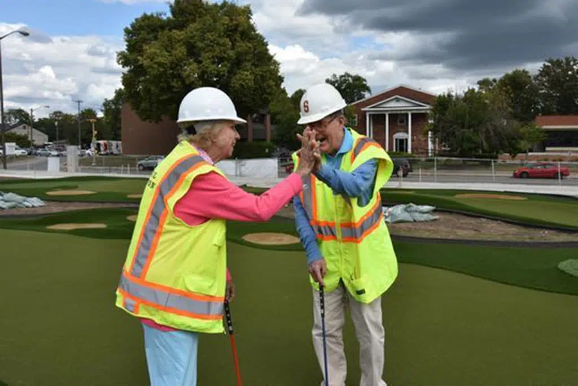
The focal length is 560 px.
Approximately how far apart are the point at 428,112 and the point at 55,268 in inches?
1931

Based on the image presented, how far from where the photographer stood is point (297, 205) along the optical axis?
3648 millimetres

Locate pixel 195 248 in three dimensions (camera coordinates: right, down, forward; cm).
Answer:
(-42, 25, 249)

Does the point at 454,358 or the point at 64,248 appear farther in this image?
the point at 64,248

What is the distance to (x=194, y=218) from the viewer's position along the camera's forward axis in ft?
8.16

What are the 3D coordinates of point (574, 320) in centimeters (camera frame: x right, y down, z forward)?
(264, 118, 516)

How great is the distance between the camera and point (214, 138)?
8.76 ft

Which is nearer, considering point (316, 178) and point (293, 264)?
point (316, 178)

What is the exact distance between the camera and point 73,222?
13.1 metres

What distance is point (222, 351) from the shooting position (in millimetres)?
4395

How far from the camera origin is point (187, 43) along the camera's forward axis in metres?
35.8

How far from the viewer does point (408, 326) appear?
16.2 ft

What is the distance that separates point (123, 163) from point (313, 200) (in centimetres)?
4254

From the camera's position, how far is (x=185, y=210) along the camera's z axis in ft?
8.07

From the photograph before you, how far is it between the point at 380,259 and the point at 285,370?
124cm

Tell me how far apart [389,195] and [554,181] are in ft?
48.9

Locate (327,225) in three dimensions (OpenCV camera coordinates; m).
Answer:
(0.24, 0.20, 3.43)

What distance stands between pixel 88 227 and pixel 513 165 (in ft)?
90.7

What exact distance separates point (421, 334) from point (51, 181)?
24.8 meters

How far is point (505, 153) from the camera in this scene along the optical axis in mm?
44625

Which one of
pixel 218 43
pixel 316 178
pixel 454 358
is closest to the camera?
pixel 316 178

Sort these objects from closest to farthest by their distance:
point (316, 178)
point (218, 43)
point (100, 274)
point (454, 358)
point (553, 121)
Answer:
point (316, 178), point (454, 358), point (100, 274), point (218, 43), point (553, 121)

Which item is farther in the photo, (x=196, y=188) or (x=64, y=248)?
(x=64, y=248)
